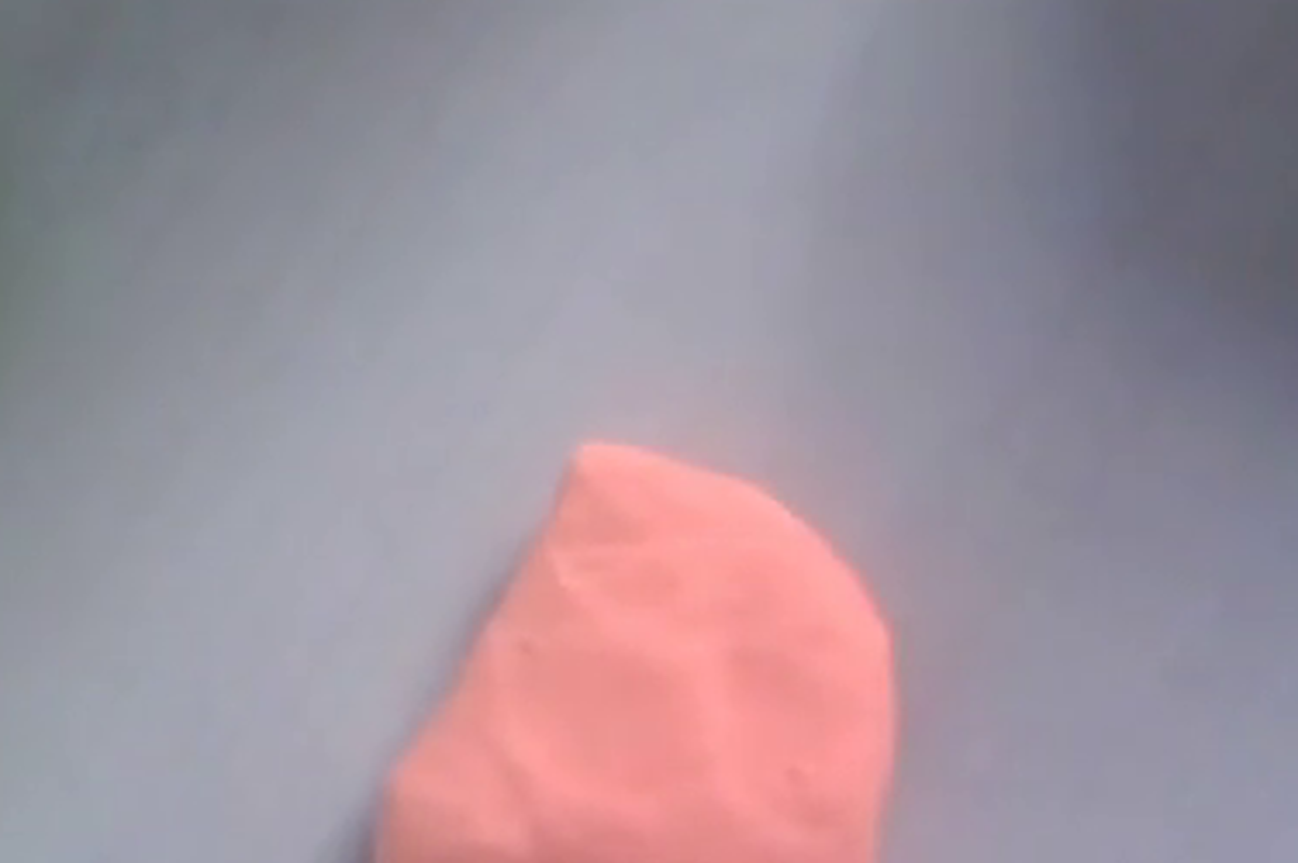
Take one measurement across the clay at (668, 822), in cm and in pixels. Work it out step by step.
Real size ≈ 3.5 cm
Edge pixels: (386, 805), (875, 836)
Size in the image = √((875 - 386)² + (836 - 805)²) = 490 px
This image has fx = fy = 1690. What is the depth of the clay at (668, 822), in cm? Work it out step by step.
Distance from the camera = focal length · real size / size in the image = 1690 · 3.5 / 490 = 12.1 cm
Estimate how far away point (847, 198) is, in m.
0.120
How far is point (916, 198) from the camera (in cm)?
11.9
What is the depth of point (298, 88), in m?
0.124
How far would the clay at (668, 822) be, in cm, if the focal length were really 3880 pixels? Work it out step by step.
Distance from the camera = focal length · real size / size in the image = 3880 · 3.5 / 490 = 27.7 cm
